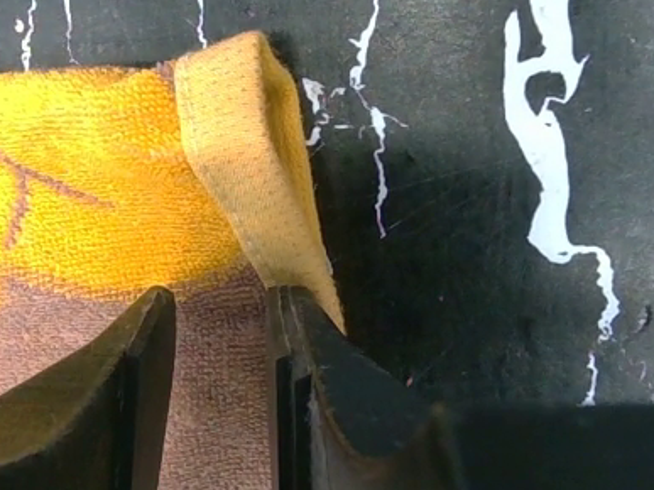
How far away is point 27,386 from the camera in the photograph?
9.0 centimetres

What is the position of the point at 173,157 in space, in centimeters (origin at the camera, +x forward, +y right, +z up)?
(14.4, -3.1, 1.7)

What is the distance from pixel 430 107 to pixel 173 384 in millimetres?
81

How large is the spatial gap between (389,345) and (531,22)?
6.7 cm

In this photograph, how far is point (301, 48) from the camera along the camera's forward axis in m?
0.14

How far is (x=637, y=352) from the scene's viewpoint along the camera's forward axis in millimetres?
139

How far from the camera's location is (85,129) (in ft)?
0.48

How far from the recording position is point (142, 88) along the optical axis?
141 millimetres

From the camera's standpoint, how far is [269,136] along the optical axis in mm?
129

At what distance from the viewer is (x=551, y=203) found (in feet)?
0.45

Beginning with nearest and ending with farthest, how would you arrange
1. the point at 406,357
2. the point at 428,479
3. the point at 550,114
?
1. the point at 428,479
2. the point at 550,114
3. the point at 406,357

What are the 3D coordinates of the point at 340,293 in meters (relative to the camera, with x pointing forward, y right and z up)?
(0.152, 0.002, -0.010)

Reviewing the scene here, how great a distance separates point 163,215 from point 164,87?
0.090 ft

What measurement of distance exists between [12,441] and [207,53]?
0.285 ft

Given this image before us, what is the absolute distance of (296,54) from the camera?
141mm

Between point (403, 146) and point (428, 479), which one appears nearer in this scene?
point (428, 479)

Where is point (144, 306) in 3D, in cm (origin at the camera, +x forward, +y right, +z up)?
(12.8, -3.2, -1.1)

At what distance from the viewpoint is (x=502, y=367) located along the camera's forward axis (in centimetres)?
14.7

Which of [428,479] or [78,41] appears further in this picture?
[78,41]

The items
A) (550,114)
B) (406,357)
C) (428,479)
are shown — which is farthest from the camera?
(406,357)

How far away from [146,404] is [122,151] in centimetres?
5.6

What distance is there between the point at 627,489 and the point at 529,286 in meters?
0.11

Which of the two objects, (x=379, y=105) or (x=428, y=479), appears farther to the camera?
(x=379, y=105)
